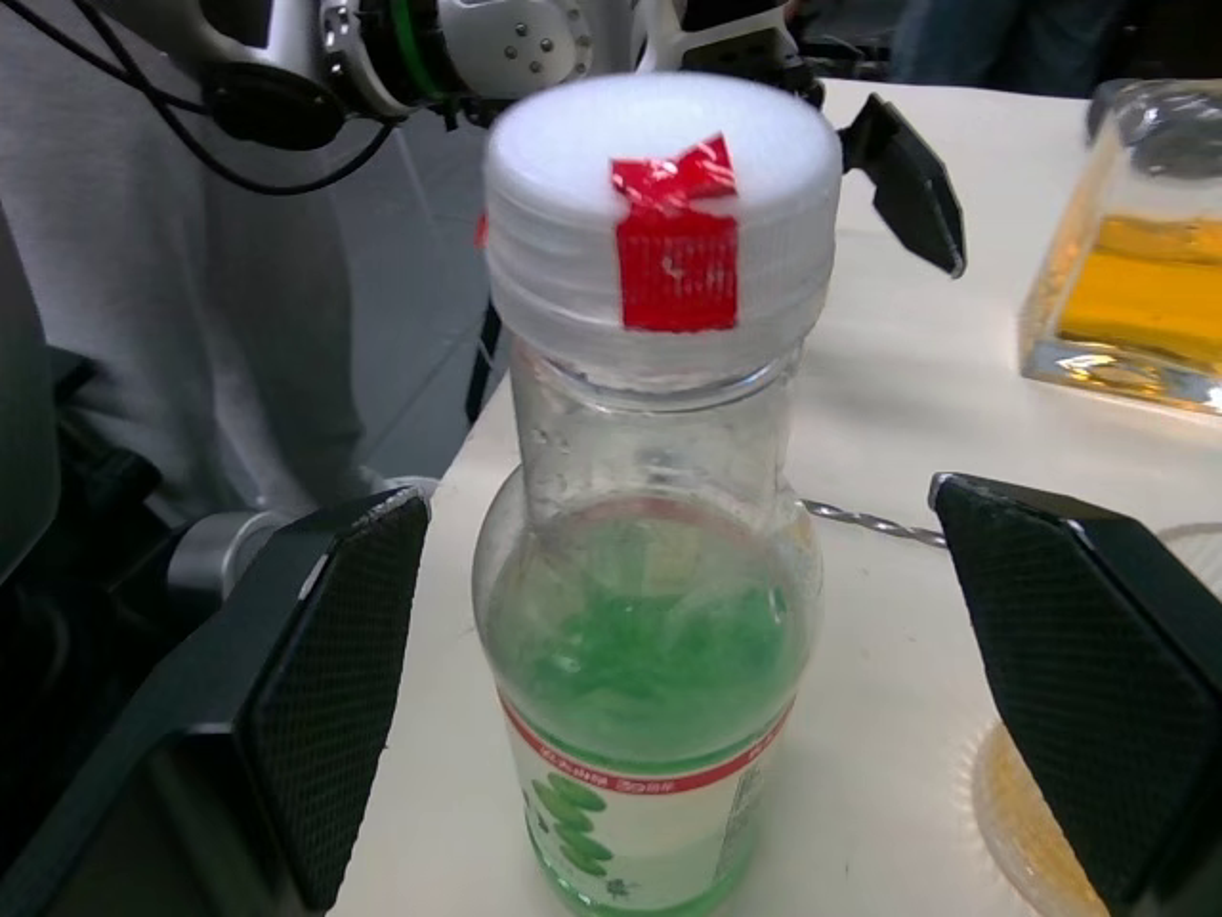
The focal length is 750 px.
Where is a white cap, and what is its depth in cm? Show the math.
Position in the image: (558, 209)
Endpoints: (487, 234), (832, 226)
Apparent size = sqrt((832 - 487)**2 + (234 - 226)**2) = 345 px
Actual size ~ 3.4 cm
Distance from the camera = focal length * actual size / apparent size = 750 * 3.4 / 345 = 7.4 cm
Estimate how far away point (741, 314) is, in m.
0.072
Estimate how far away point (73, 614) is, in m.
0.360
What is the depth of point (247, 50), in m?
0.302
